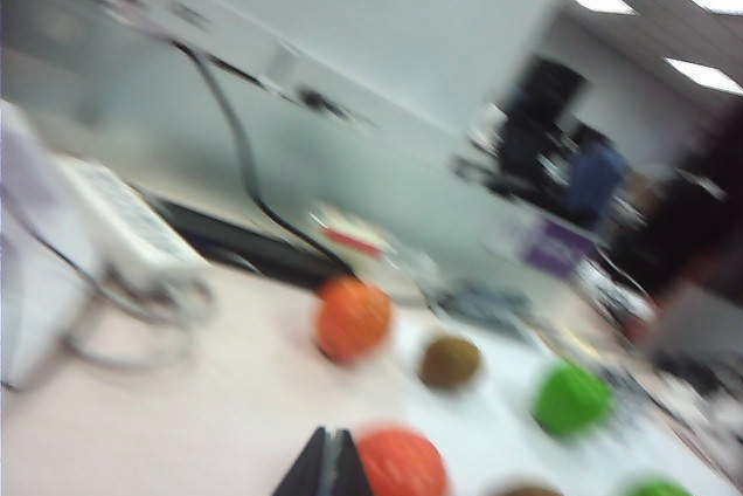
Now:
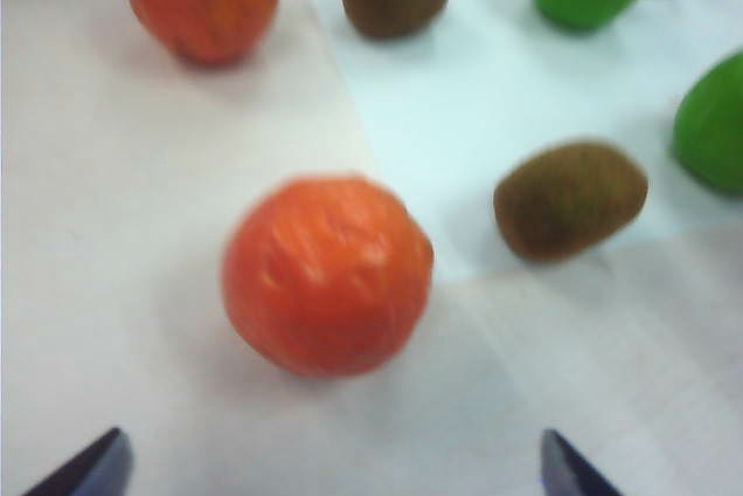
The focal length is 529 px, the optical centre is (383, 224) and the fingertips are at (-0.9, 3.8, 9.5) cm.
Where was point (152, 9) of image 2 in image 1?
[329, 319]
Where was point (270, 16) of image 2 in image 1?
[374, 353]
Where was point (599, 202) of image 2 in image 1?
out of view
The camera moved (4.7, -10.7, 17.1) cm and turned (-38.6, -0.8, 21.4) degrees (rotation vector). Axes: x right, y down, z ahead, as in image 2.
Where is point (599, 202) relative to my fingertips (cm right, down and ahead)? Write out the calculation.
Match in image 1: out of view, so can't triangulate
Depth ≈ 22.6 cm
Right of the camera = (x - centre x) * depth / focal length = (599 - 383) * 22.6 / 529 = 9.2 cm
Down from the camera = (y - centre y) * depth / focal length = (202 - 224) * 22.6 / 529 = -0.9 cm
From the fingertips = (right, down, depth) - fingertips = (9.2, -0.9, 22.6) - (-0.9, 3.8, 9.5) = (10.1, -4.7, 13.1) cm
Between the fingers? no
